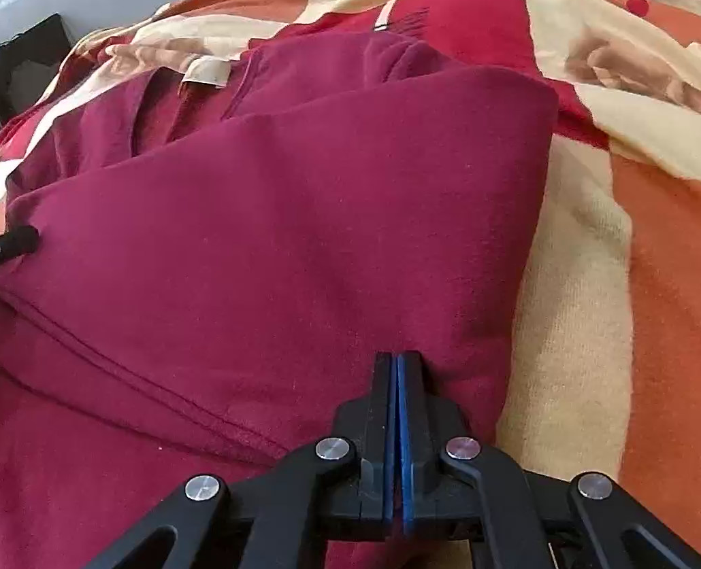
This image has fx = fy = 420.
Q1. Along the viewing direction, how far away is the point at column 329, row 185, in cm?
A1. Roughly 14.5 cm

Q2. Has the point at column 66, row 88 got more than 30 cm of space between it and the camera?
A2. Yes

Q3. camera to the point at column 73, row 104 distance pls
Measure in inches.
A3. Roughly 13.4 in

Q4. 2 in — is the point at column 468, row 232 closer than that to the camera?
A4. No

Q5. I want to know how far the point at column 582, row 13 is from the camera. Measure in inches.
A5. Roughly 9.9 in

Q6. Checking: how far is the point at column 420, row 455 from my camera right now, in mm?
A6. Roughly 76 mm

